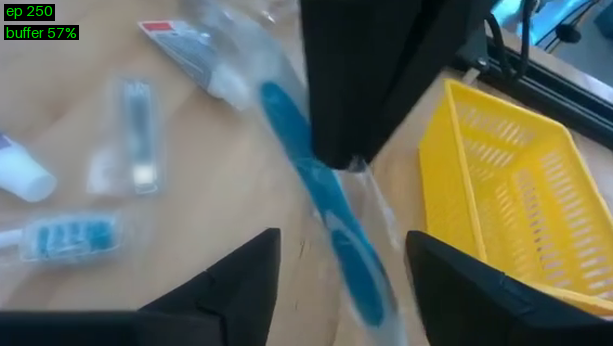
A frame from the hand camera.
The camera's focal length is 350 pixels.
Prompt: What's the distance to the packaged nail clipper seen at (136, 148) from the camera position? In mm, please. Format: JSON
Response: {"value_mm": 197}

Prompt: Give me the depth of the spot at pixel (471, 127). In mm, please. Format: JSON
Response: {"value_mm": 271}

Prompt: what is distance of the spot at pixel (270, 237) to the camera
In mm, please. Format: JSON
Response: {"value_mm": 97}

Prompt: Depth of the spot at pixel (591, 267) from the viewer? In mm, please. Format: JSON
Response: {"value_mm": 209}

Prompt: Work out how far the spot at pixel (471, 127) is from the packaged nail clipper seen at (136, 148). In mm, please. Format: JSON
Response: {"value_mm": 236}

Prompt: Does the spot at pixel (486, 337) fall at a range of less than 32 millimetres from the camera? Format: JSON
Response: {"value": false}

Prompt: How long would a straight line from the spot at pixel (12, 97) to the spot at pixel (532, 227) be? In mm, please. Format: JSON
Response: {"value_mm": 347}

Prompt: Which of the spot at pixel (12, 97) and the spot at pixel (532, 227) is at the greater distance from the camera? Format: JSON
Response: {"value": "spot at pixel (532, 227)"}

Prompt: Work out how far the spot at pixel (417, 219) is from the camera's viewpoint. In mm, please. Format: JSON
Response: {"value_mm": 241}

